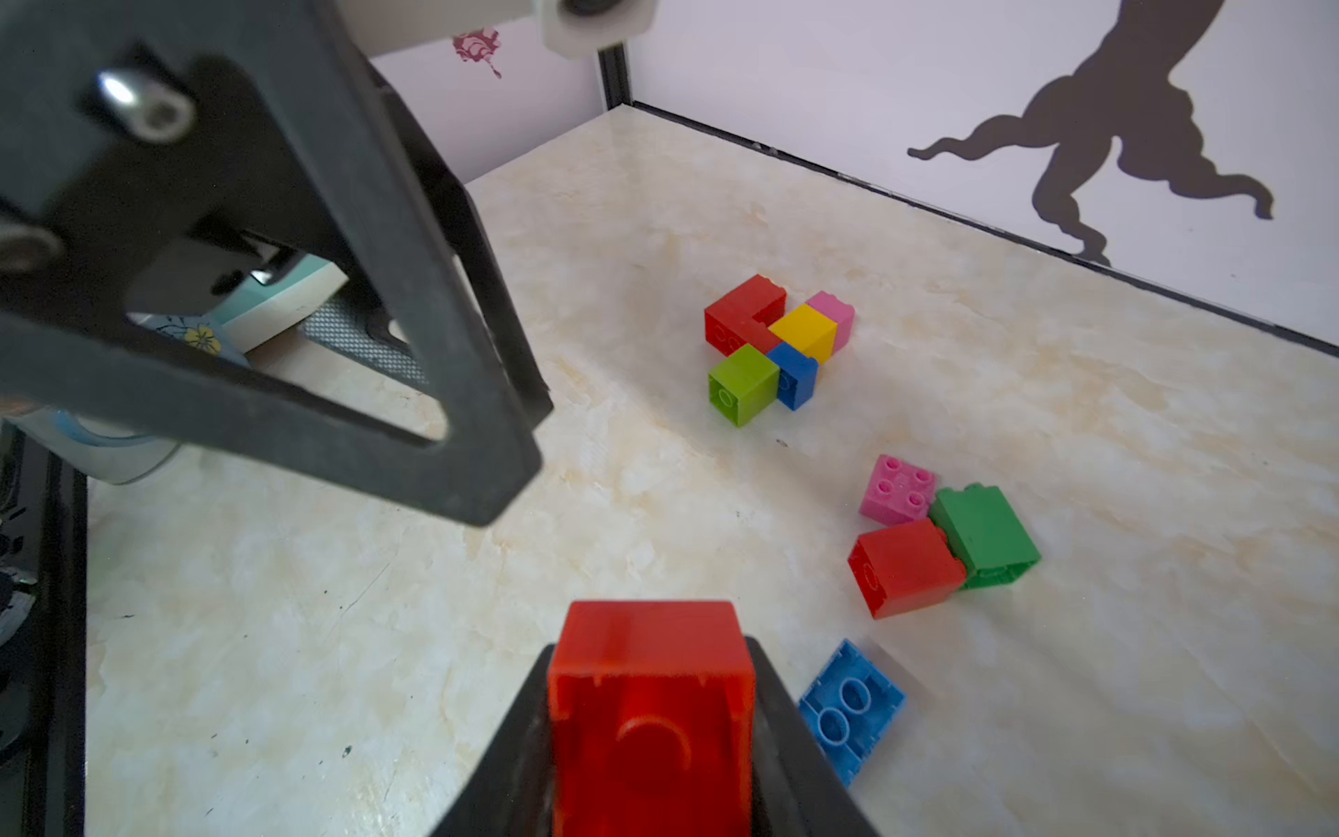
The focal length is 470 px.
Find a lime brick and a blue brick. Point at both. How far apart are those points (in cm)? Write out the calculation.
Lime brick: pixel (741, 381), depth ~ 31.7 cm
Blue brick: pixel (853, 702), depth ~ 21.4 cm
Difference across the image ~ 14.5 cm
Depth difference = 31.7 - 21.4 = 10.3 cm
Distance = sqrt(difference across the image**2 + depth difference**2) = sqrt(14.5**2 + 10.3**2) = 17.8 cm
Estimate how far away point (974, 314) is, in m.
0.368
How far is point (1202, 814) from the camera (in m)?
0.191
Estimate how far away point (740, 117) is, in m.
0.611
